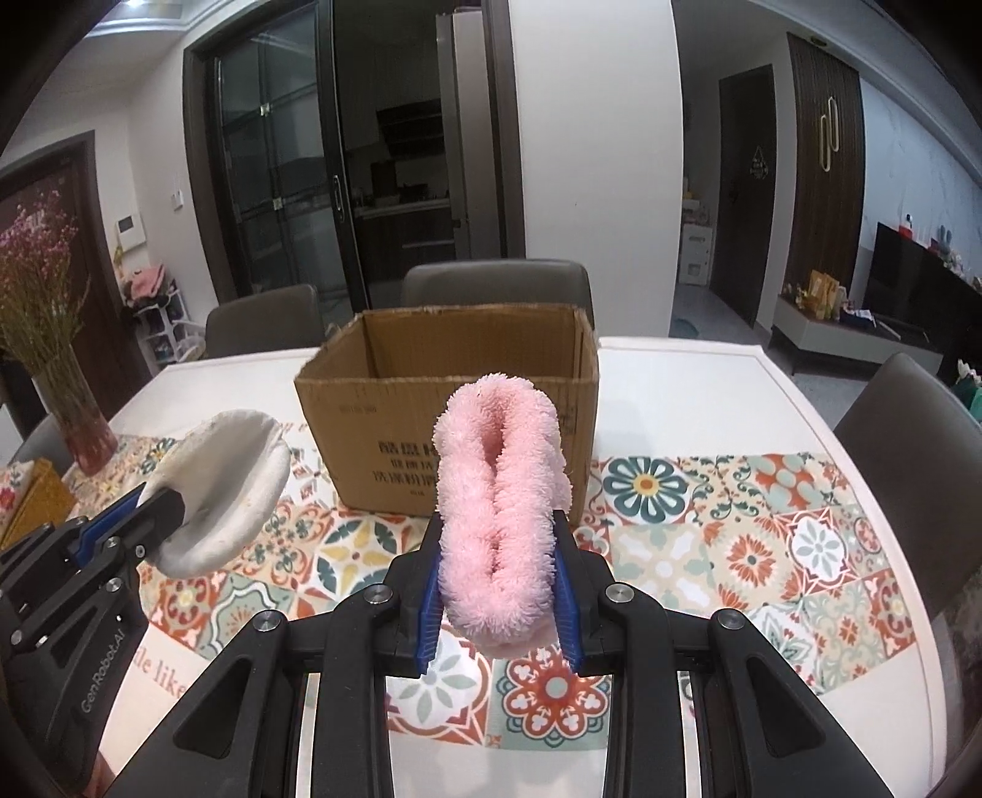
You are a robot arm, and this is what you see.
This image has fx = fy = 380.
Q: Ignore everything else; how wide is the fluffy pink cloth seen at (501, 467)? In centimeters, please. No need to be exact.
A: 3 cm
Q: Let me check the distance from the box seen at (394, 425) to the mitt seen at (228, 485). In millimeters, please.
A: 142 mm
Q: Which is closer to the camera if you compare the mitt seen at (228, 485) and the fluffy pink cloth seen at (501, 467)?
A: the fluffy pink cloth
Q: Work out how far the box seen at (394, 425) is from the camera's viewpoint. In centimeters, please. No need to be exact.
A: 27 cm
